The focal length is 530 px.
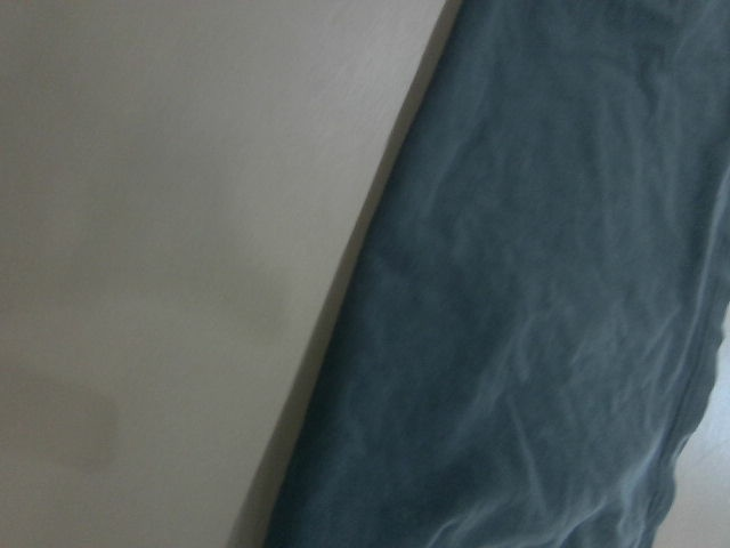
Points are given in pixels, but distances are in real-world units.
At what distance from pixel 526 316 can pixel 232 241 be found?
15.4cm

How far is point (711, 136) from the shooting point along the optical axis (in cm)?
35.7

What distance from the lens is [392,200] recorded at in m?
0.211

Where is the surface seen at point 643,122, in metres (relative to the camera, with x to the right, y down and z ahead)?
(0.165, -0.092, 0.314)

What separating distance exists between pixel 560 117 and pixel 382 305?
14.0 centimetres

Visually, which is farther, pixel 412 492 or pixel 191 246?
pixel 412 492

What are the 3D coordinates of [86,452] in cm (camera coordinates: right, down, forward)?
(-8.3, 5.2, 15.7)

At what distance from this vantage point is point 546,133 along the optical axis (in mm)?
261

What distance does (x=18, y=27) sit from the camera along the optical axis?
0.137 m

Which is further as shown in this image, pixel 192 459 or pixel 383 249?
pixel 383 249

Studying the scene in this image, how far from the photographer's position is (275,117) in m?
0.181

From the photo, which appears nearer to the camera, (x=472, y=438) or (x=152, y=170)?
(x=152, y=170)

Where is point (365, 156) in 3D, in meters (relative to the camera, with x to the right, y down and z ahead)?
(0.000, -0.046, 0.203)

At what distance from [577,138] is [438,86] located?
101 millimetres

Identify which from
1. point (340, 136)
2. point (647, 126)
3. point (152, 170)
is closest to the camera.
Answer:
point (152, 170)

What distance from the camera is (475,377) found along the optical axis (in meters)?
0.243

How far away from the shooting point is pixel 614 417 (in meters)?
0.326

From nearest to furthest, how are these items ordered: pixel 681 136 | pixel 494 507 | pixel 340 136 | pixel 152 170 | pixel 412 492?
pixel 152 170 → pixel 340 136 → pixel 412 492 → pixel 494 507 → pixel 681 136

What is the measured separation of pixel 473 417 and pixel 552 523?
4.05 inches

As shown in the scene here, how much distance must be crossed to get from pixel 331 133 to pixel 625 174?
19.8 cm

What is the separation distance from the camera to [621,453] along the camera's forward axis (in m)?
0.333

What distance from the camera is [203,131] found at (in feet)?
0.549

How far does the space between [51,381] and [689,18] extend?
0.386 metres
